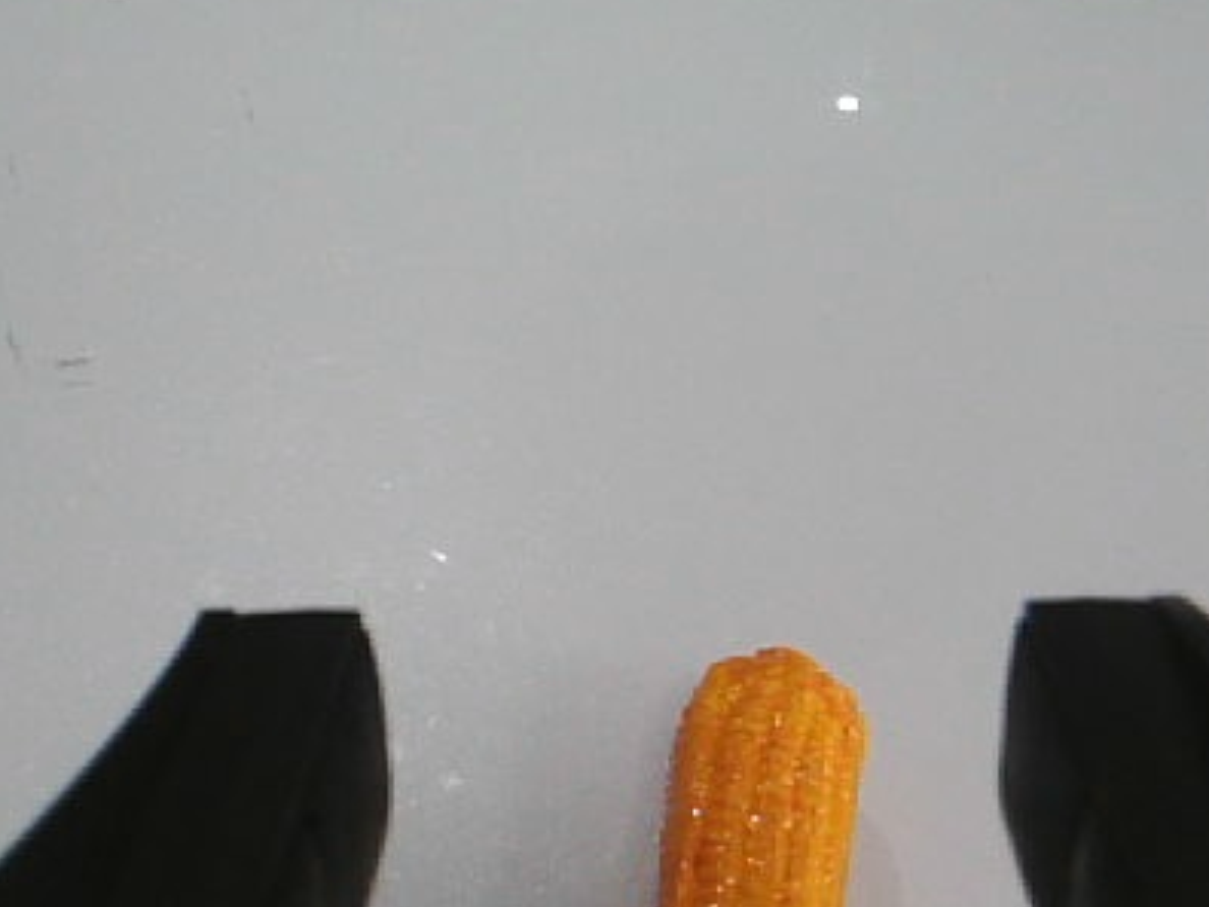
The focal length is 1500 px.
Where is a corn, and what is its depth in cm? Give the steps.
Position in the image: (773, 734)
Edges: (660, 856), (842, 876)
Span in pixels = √((842 − 660)² + (876 − 856)²) = 183 px
Physical span ≈ 4.1 cm
Depth = focal length × physical span / span in pixels = 1500 × 4.1 / 183 = 33.6 cm
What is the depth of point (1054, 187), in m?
0.559
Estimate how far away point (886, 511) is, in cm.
45.3
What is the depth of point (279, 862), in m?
0.086
